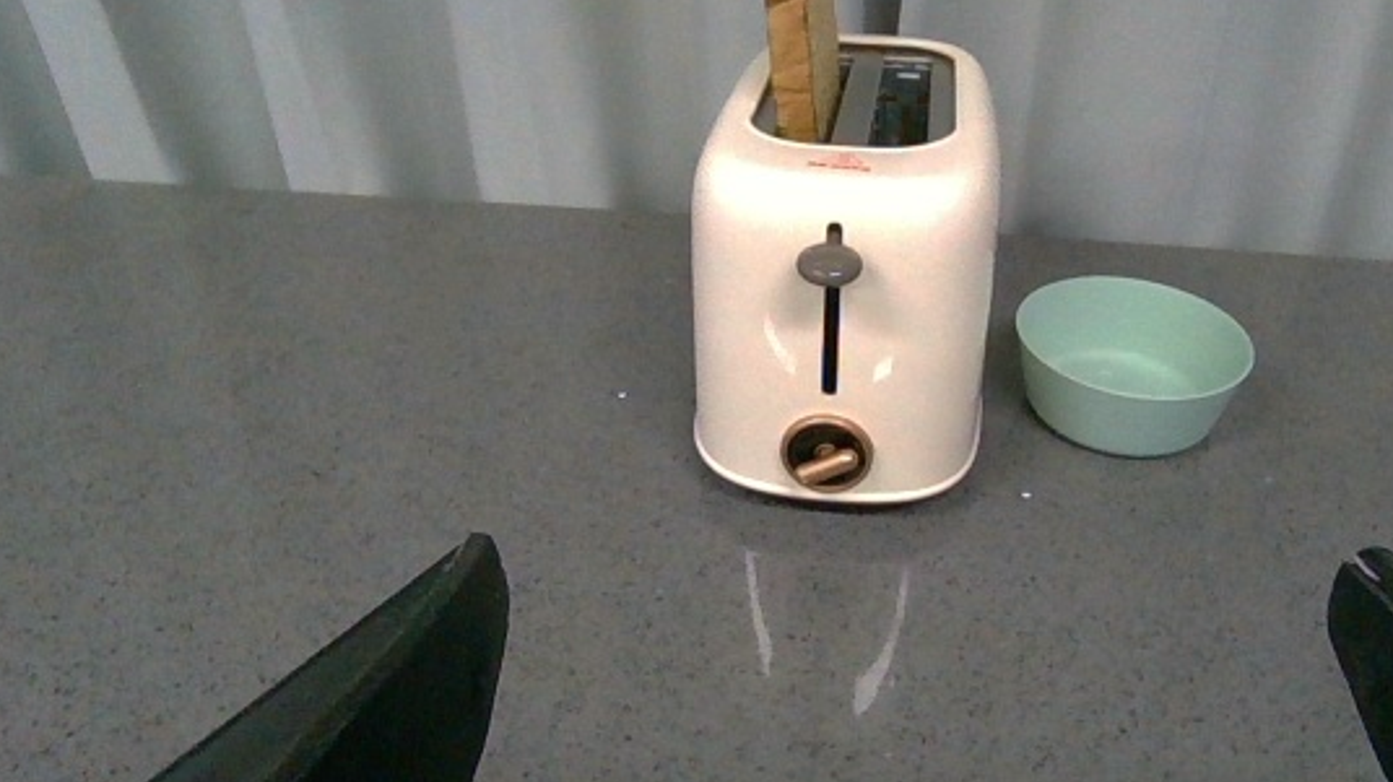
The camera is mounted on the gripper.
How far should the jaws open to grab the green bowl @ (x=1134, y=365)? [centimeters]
11.3 cm.
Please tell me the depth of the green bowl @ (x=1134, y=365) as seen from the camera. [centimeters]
58.7 cm.
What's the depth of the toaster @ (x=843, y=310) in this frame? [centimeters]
40.8 cm.
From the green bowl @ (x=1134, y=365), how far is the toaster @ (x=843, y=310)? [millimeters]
247 mm.
